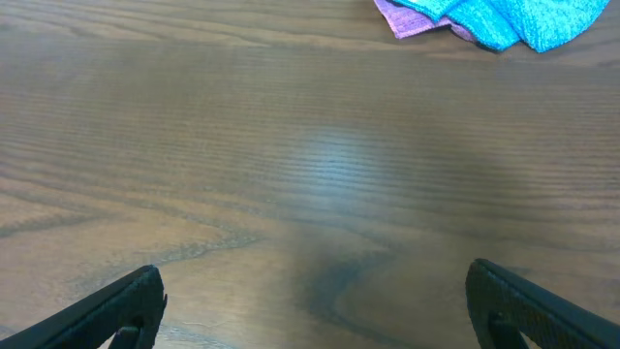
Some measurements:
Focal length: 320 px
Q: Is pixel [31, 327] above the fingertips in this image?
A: no
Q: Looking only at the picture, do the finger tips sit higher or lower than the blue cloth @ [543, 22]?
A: lower
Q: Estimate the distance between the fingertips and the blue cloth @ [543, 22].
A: 12.3in
